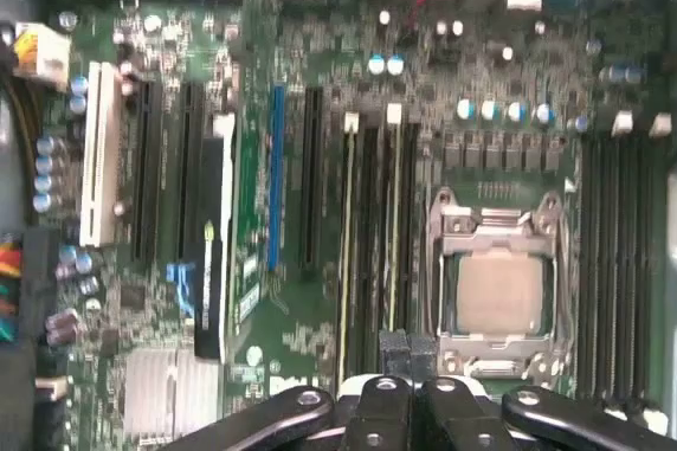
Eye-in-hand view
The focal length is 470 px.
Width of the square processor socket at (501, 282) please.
Approx. 4.4 cm
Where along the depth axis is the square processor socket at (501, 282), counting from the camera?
Approx. 23.5 cm
